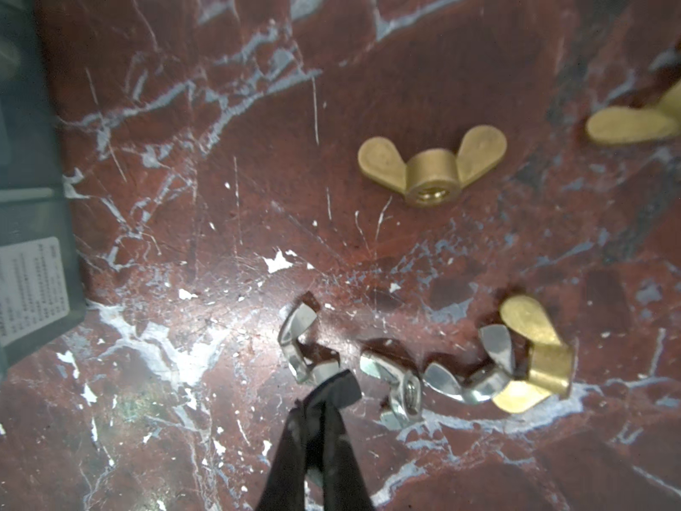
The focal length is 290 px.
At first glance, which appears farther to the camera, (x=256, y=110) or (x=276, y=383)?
(x=276, y=383)

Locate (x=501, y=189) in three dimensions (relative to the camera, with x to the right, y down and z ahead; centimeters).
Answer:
(5.9, -2.3, 11.5)

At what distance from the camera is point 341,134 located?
0.368ft

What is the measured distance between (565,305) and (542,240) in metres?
0.03

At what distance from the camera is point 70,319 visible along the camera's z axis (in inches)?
4.90

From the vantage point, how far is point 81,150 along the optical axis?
0.12 meters

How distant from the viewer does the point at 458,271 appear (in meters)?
0.12

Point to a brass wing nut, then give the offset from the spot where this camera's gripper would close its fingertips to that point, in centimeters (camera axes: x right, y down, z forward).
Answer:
(536,358), offset (8.4, -1.5, 2.3)

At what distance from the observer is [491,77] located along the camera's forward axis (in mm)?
106

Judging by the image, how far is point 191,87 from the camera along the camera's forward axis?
0.11 meters

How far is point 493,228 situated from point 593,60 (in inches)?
2.23

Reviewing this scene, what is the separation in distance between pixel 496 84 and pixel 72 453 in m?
0.29

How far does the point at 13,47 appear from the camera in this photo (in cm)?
9.6

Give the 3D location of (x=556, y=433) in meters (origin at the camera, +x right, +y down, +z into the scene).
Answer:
(0.096, 0.075, 0.140)

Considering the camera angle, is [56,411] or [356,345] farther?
[56,411]

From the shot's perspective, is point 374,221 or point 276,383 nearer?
point 374,221

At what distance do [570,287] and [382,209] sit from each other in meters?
0.08

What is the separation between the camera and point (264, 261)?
127mm
